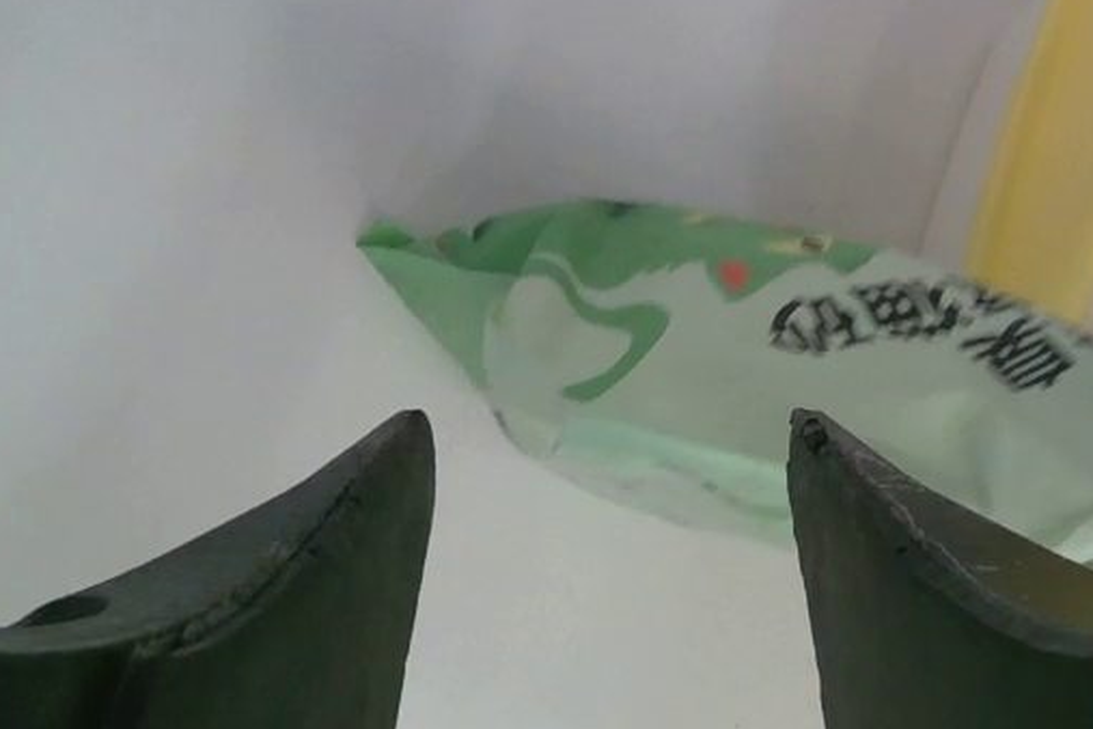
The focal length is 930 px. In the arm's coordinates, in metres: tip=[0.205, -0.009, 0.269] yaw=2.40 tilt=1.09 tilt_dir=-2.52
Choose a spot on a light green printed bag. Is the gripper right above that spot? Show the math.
Light green printed bag: at (643, 326)
Going straight down, the gripper lands at: (385, 463)
Error right in the picture ≈ 0.061 m
Error up in the picture ≈ 0.041 m
Picture right, in the arm's axes = (cos(yaw), sin(yaw)) = (cos(2.40), sin(2.40)) = (-0.737, 0.675)
Picture up, in the arm's axes = (-sin(yaw), cos(yaw)) = (-0.675, -0.737)
Move = error right × picture right + error up × picture up = 0.061 × (-0.737, 0.675) + 0.041 × (-0.675, -0.737) = (-0.073, 0.011) m
Goal = tip + move = (0.205, -0.009) + (-0.073, 0.011) = (0.132, 0.002) m
Distance to move = √((-0.073)² + 0.011²) = 0.074 m
Lined up (within 0.02 m)? 0.074 ≥ 0.02, so no
